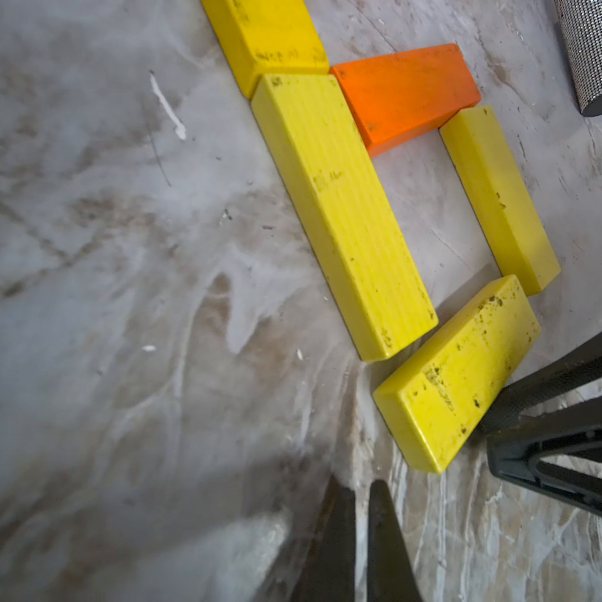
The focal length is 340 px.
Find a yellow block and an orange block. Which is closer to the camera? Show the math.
Yellow block: at (300, 107), depth: about 10.4 cm
Orange block: at (404, 91), depth: about 13.4 cm
Comparison: 10.4 < 13.4
Closer: yellow block
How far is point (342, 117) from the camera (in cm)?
11.3
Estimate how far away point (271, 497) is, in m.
0.091
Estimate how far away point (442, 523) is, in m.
0.122
